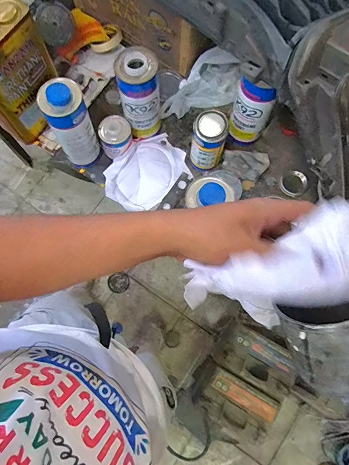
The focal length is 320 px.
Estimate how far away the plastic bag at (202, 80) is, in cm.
77.3
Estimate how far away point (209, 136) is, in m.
0.664
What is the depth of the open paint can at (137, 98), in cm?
68.0
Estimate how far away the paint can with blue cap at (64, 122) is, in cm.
67.8
